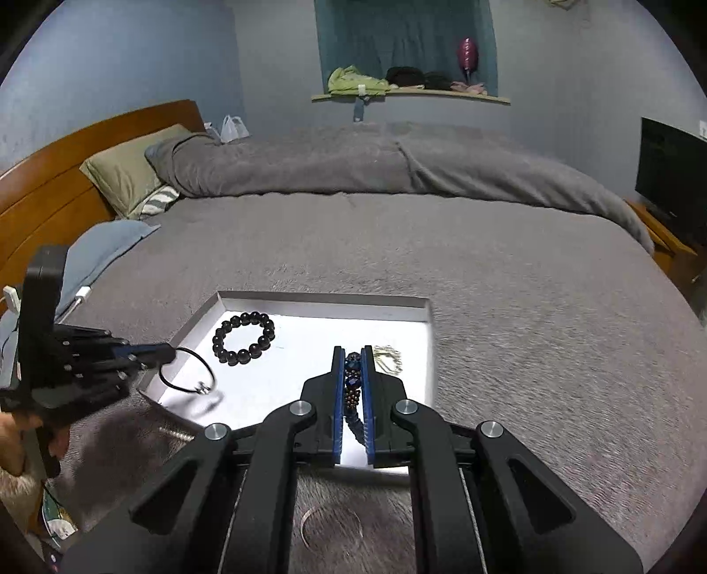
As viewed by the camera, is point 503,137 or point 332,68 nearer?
point 503,137

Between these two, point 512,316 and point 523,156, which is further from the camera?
point 523,156

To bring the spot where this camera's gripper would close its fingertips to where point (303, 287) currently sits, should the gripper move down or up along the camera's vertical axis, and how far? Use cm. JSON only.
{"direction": "up", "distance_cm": 4.0}

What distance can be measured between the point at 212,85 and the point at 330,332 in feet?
7.456

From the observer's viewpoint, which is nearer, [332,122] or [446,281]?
[446,281]

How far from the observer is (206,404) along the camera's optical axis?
24.3 centimetres

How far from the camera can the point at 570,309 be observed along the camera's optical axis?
0.283 m

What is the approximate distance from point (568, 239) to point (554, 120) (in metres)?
2.059

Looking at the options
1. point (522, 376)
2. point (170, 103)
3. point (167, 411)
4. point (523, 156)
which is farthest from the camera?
point (170, 103)

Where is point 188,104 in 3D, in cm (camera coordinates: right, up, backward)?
(-108.3, 123.8, -125.9)

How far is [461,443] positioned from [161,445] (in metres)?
0.286

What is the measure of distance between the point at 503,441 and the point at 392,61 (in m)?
2.952

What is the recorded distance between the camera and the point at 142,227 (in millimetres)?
707

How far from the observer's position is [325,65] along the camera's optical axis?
166.1cm

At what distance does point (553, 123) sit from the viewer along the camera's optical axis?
4.772ft

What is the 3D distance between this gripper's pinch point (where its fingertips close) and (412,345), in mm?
167

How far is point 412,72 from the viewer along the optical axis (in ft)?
5.438

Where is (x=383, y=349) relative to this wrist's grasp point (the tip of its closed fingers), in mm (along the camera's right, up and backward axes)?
(33, -24, -143)

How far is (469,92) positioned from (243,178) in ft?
6.562

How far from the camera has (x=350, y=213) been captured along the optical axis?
602 mm

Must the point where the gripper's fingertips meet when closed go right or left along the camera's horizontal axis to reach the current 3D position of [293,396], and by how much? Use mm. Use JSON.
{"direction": "left", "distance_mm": 57}

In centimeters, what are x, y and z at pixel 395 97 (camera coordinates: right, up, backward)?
(35.3, 152.4, -174.0)

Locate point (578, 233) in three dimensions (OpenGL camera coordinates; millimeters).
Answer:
(511, 127, -442)

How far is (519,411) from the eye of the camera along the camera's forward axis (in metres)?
0.196

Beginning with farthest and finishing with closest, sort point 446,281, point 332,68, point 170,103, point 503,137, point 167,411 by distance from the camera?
point 332,68
point 170,103
point 503,137
point 446,281
point 167,411

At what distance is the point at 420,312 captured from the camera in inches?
11.82

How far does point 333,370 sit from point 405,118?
7.416 ft
